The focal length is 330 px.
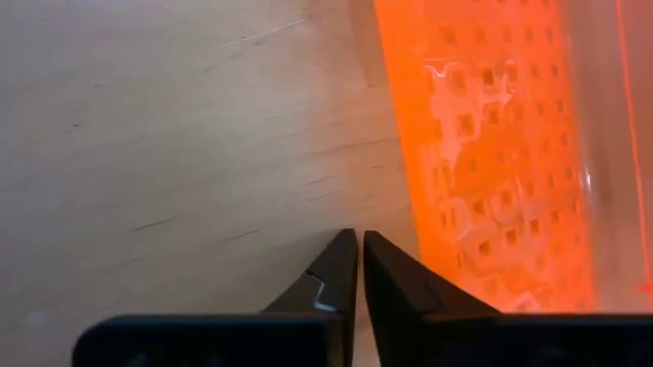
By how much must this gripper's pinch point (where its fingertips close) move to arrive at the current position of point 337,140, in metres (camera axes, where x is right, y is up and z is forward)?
(-0.008, 0.032, -0.016)

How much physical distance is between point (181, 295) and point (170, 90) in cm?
4.7

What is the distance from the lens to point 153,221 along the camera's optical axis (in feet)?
0.240

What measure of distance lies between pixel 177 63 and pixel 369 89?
0.053 meters

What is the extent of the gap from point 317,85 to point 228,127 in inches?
1.09

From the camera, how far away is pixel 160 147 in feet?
0.242

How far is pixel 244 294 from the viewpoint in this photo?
0.082 meters

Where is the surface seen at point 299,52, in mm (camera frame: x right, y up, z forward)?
(-8, 36, 88)

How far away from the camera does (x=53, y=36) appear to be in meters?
0.066

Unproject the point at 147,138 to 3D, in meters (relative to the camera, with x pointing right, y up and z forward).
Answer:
(-0.040, 0.011, 0.073)

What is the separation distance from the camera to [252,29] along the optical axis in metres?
0.082

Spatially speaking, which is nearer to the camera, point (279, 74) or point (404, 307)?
point (404, 307)

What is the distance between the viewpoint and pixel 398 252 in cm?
8.7

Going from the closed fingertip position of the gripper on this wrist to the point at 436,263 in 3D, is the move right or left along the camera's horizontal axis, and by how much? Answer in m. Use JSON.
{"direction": "right", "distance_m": 0.026}

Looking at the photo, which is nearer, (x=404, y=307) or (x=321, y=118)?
(x=404, y=307)

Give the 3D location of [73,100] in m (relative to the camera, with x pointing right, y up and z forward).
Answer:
(-0.053, 0.018, 0.067)

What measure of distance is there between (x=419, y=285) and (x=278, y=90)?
58mm

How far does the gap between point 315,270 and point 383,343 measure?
0.086 ft

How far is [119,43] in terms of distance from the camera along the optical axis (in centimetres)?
7.1

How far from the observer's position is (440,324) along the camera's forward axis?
50 mm

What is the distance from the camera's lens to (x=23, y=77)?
0.064 metres

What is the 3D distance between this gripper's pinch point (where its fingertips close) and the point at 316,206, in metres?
0.027

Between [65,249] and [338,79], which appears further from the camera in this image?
[338,79]
